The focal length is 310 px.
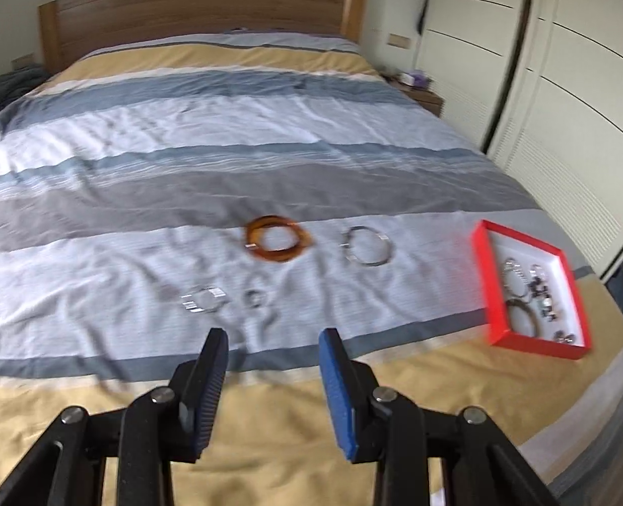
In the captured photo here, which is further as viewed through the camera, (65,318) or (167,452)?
(65,318)

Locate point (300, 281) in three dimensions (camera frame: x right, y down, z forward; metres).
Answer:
(-0.012, 0.033, 0.357)

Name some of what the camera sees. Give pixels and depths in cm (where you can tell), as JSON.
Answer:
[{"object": "clear bracelet", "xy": [204, 301]}, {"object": "silver bangle", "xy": [367, 245]}, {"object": "small ring", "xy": [256, 299]}, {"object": "nightstand", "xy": [421, 98], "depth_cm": 162.6}, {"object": "wide bed", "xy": [227, 157], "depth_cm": 53.5}, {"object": "amber bangle", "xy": [276, 245]}]

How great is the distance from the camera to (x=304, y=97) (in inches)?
33.73

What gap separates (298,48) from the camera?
1.231m

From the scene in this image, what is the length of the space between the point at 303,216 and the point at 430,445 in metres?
0.386

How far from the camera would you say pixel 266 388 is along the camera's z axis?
0.259 m

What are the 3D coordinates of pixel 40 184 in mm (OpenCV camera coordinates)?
(-509, -136, 407)

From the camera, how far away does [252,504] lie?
0.593ft

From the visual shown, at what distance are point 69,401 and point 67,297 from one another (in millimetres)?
126

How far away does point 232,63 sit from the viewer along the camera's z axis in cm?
107.7

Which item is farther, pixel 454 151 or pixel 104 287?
pixel 454 151

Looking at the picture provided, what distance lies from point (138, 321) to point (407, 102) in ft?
3.627

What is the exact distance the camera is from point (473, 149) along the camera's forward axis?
0.795 m

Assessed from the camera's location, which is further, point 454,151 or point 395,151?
point 454,151

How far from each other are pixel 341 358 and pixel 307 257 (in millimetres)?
287

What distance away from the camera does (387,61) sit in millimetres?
1774

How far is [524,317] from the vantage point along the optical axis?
0.373 m
